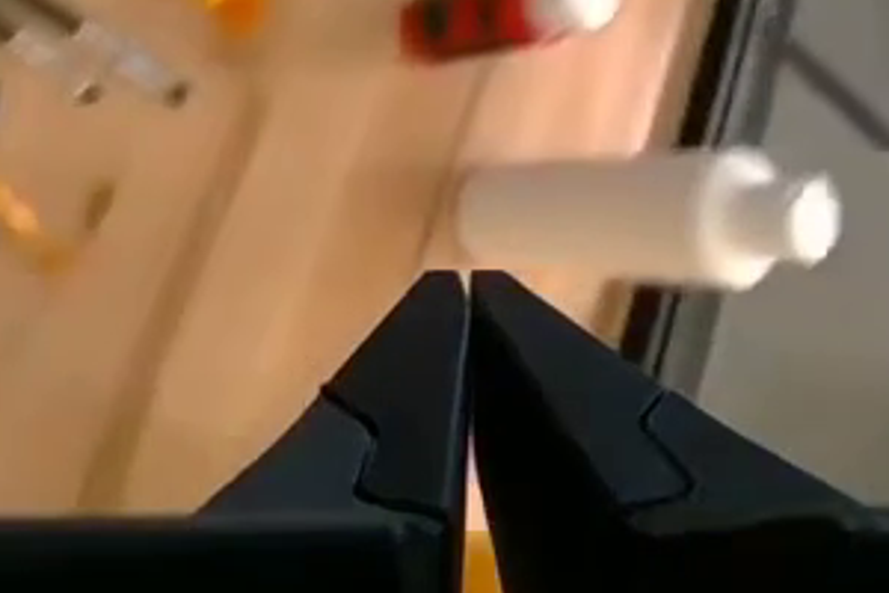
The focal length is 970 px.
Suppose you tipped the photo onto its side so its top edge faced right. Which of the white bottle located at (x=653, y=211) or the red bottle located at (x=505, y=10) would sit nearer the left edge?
the white bottle

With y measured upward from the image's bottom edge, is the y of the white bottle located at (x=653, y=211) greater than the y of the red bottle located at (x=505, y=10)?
no

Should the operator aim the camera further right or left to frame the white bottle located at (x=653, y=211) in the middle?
right

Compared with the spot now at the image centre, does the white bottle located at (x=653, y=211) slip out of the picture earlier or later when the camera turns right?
later

